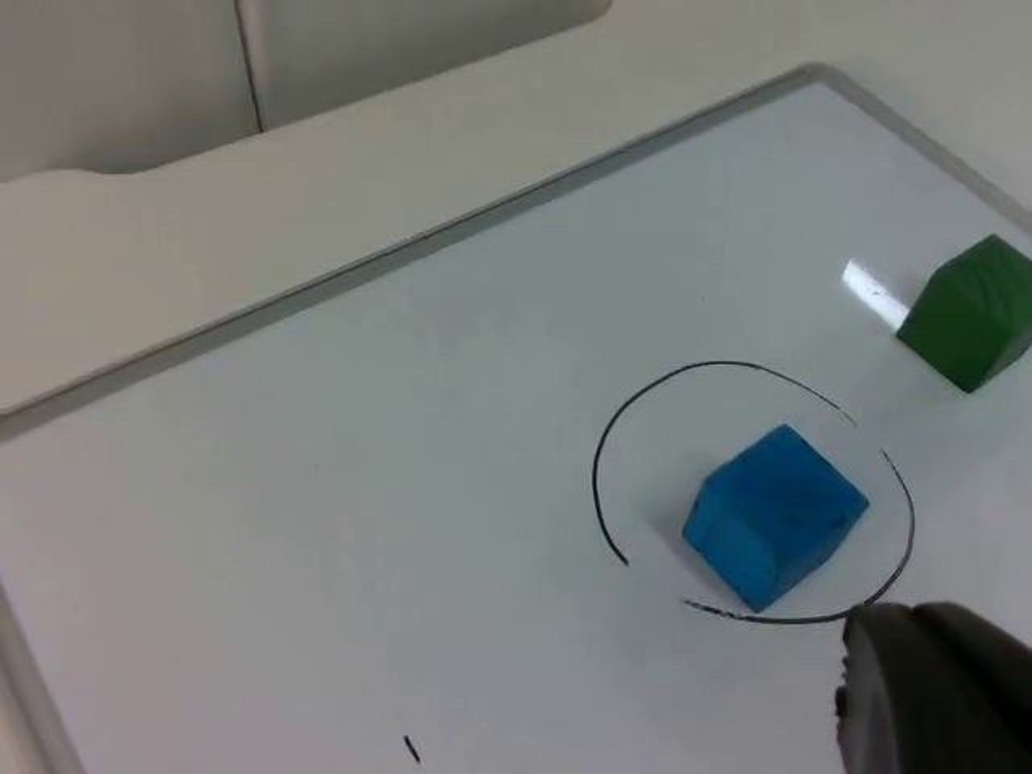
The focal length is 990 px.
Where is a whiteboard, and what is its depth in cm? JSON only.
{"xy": [313, 549], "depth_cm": 43.1}
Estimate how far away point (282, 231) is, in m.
0.549
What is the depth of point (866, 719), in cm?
10.9
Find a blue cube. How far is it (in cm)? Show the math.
Location: (771, 515)
Opposite edges: (715, 570), (825, 460)
Size in the image = √((825 - 715)² + (570 - 460)²) = 156 px
Real size ≈ 6.6 cm
Distance = focal length × real size / size in the image = 990 × 6.6 / 156 = 41.9 cm
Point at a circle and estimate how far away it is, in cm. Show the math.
Location: (707, 410)
Opposite edges: (618, 409), (888, 589)
Size in the image = √((888 - 618)² + (589 - 409)²) = 324 px
Real size ≈ 14.6 cm
Distance = focal length × real size / size in the image = 990 × 14.6 / 324 = 44.6 cm
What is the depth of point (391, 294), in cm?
52.4
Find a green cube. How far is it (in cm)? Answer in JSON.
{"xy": [969, 323], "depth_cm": 48.4}
